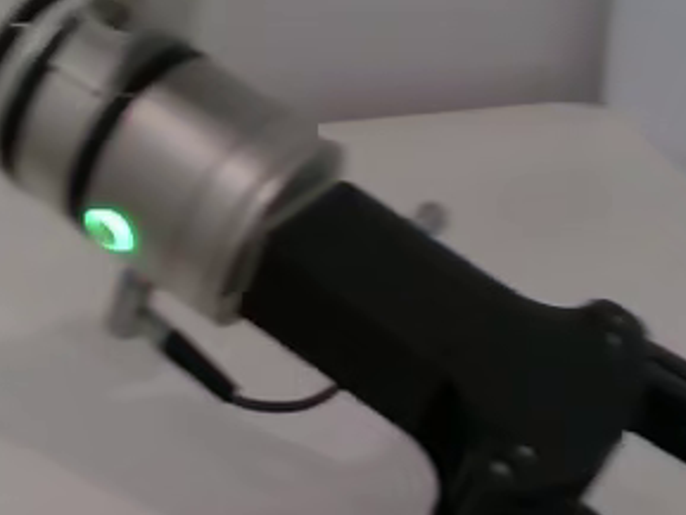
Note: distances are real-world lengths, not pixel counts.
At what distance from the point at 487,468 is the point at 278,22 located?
0.49 meters

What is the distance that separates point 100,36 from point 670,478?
28.2 centimetres

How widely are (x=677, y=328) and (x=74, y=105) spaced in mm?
341

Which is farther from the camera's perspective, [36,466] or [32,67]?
[36,466]

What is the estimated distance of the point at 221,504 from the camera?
49.3 centimetres

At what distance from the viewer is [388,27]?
0.79 m

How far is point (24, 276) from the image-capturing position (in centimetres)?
62.8

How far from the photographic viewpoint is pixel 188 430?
1.740 ft

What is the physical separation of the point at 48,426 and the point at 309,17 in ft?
1.07

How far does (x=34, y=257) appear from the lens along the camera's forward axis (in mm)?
642

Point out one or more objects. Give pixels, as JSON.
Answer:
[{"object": "green light", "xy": [110, 231]}]

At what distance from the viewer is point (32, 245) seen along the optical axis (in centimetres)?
65.3

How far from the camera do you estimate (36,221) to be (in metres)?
0.67

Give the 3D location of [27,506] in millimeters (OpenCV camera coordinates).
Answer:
(-107, 85, 488)

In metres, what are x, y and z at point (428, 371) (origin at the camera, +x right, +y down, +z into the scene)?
(0.020, 0.027, 0.334)

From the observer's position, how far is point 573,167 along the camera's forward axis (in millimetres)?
749
